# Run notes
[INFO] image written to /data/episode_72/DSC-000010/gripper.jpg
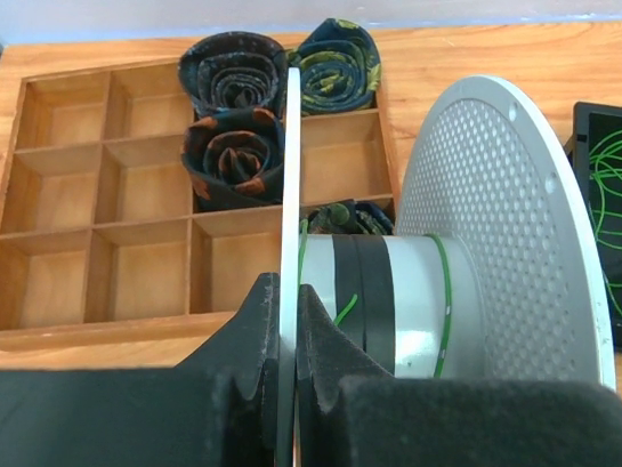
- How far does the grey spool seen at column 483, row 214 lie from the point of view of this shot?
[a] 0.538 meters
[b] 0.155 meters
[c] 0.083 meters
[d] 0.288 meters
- [b]
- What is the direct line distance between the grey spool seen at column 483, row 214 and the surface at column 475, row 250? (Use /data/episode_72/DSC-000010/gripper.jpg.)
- 0.012 meters
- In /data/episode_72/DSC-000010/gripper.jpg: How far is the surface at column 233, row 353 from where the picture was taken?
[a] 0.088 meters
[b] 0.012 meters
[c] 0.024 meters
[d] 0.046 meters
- [a]
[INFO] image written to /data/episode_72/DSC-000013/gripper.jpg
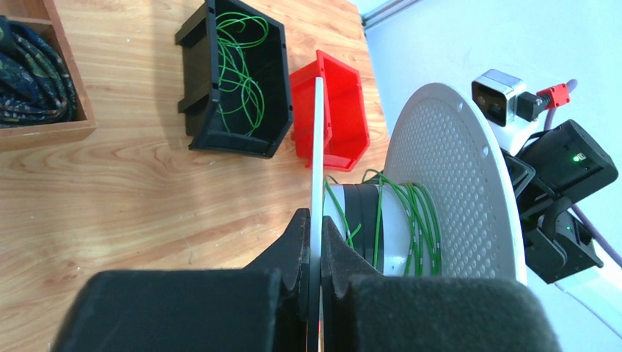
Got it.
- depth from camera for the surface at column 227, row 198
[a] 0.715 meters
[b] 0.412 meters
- [b]
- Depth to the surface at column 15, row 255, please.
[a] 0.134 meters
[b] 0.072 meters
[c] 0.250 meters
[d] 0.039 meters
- [c]
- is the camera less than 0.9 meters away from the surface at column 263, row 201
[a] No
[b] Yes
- [b]
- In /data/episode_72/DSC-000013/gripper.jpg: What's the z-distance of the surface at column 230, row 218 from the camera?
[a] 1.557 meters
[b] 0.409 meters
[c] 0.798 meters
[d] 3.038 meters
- [b]
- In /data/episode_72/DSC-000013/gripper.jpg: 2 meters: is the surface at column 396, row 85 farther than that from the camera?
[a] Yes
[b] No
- [b]
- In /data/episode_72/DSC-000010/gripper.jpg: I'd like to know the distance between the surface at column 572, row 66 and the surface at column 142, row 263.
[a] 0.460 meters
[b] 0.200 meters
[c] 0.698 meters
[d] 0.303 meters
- [a]
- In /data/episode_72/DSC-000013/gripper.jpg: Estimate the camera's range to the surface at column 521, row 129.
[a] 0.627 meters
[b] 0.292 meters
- [b]
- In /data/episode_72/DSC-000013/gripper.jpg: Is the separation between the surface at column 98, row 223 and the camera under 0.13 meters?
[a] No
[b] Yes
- [a]
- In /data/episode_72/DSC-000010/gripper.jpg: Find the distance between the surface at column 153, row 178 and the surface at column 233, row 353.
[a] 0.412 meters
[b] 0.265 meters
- [a]
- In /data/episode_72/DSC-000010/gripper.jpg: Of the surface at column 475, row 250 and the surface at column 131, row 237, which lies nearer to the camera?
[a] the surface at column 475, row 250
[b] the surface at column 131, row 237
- [a]
